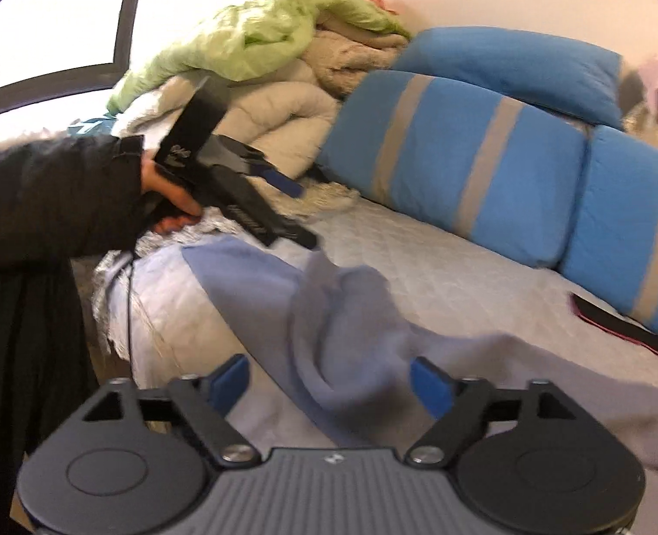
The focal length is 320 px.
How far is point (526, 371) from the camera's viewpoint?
252mm

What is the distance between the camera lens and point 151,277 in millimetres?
375

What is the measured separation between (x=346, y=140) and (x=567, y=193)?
0.488 meters

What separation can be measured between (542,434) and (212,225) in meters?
0.502

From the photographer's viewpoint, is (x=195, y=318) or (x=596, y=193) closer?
(x=195, y=318)

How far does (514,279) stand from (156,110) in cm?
73.1

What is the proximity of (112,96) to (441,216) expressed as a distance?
1.004 meters

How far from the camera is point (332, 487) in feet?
0.150

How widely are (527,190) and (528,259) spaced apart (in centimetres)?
12.7

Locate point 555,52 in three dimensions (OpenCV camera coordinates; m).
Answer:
(0.517, -0.507, 0.474)

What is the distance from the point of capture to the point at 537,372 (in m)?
0.249

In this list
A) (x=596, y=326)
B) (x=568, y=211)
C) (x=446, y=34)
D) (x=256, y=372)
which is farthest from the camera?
(x=446, y=34)

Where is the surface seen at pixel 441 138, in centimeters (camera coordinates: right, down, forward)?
(22.5, -26.3, 58.4)

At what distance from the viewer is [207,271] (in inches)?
14.38

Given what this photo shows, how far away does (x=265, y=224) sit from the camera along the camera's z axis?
0.932 ft

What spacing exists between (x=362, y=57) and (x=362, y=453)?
892 mm

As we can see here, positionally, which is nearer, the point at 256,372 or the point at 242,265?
the point at 256,372

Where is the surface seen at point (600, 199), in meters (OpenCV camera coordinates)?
(0.476, -0.129, 0.405)

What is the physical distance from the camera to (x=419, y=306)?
359mm

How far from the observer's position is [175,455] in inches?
1.96

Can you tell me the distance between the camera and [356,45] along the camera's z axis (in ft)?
2.290

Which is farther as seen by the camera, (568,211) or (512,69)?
(512,69)

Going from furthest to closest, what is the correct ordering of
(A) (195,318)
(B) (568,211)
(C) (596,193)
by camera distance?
(B) (568,211), (C) (596,193), (A) (195,318)
